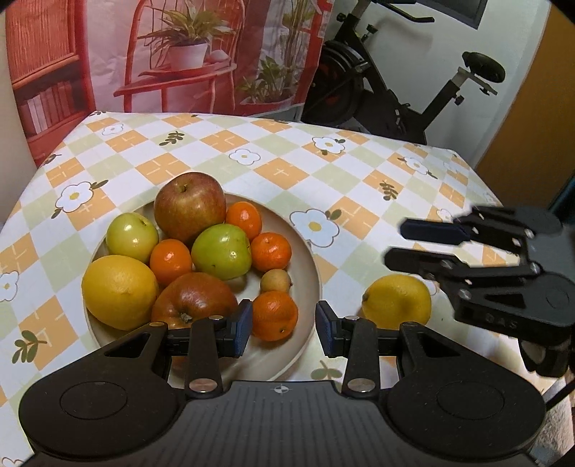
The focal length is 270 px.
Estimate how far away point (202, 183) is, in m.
0.217
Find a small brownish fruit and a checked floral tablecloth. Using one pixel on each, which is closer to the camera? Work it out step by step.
Small brownish fruit: pixel (275, 281), depth ≈ 20.8 cm
Checked floral tablecloth: pixel (280, 172), depth ≈ 34.9 cm
Comparison: 20.8 < 34.9
Closer to the camera: small brownish fruit
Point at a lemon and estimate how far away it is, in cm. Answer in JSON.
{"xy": [119, 292], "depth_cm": 14.8}
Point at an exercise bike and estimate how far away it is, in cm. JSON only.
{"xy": [383, 106], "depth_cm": 110.8}
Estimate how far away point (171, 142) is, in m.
0.358
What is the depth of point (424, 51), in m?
1.003
